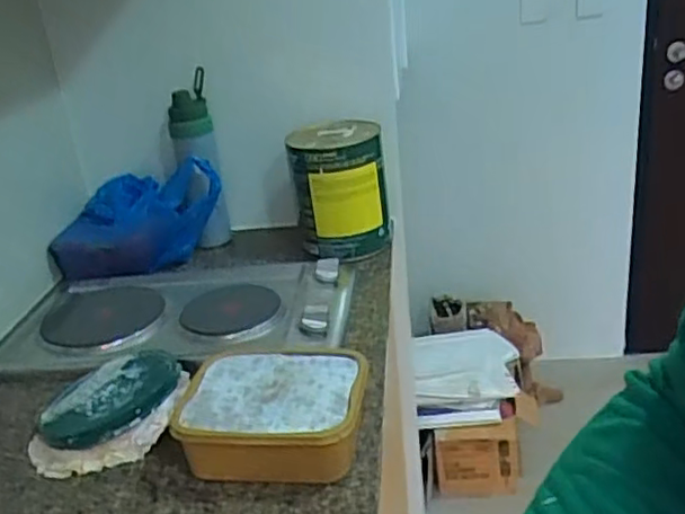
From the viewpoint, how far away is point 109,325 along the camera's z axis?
1.094 metres

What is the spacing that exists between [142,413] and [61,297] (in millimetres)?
456

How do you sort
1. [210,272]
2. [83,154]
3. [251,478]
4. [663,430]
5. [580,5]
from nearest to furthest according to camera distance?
[663,430]
[251,478]
[210,272]
[83,154]
[580,5]

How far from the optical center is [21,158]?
1.381m

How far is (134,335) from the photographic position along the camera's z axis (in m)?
1.070

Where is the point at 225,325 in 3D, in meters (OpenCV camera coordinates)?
(-0.169, 0.099, 1.047)

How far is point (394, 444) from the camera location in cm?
180.8

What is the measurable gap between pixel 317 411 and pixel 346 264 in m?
0.490

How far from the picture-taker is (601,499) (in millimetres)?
320

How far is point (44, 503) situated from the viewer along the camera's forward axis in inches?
30.52

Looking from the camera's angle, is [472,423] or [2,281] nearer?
[2,281]

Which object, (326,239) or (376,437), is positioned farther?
(326,239)

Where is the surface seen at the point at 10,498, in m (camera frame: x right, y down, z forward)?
(-0.360, 0.262, 0.786)

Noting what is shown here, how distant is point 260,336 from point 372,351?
0.530ft

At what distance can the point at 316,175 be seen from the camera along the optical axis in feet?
3.895

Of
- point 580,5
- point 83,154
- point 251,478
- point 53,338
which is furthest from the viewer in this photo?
point 580,5

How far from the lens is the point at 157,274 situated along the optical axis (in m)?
1.236

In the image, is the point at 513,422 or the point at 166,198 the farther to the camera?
the point at 513,422

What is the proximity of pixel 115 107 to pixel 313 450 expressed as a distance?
0.860 meters

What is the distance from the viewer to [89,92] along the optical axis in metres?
1.336

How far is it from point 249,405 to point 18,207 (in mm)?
849

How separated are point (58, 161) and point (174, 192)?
287mm

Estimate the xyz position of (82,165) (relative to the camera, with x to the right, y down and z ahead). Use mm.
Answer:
(-500, -177, 1395)
